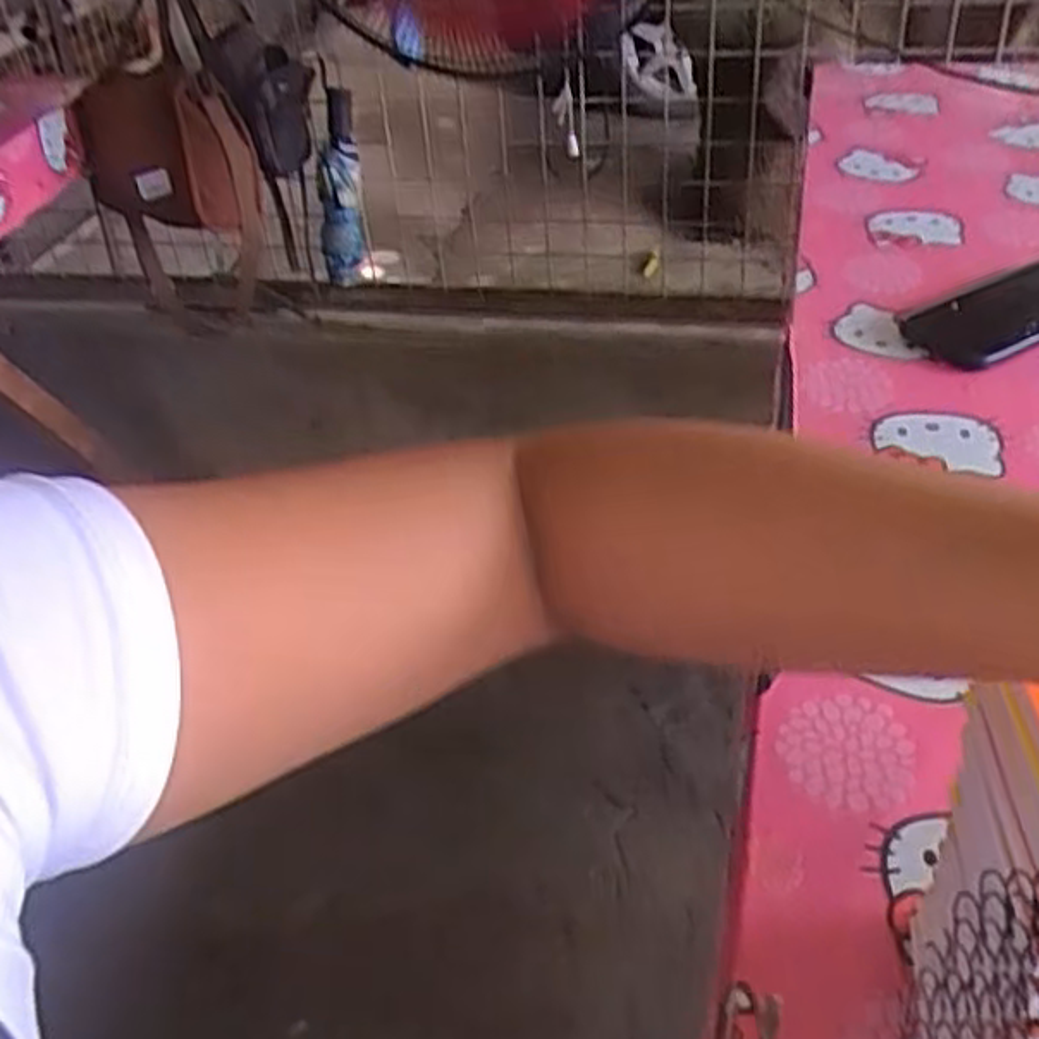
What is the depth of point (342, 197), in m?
1.517
